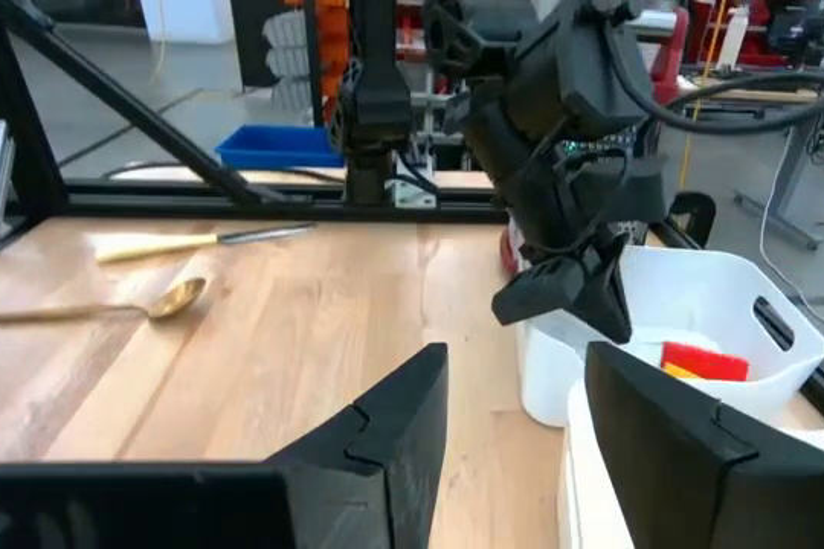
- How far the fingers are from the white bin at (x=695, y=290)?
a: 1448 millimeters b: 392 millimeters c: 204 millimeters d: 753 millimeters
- b
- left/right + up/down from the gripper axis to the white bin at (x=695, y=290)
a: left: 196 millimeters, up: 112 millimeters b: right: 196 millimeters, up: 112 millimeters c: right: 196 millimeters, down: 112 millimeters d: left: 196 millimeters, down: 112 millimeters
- c
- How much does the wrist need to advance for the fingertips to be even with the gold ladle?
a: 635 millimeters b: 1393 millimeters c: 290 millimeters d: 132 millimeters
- c
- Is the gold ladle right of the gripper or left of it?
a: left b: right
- a
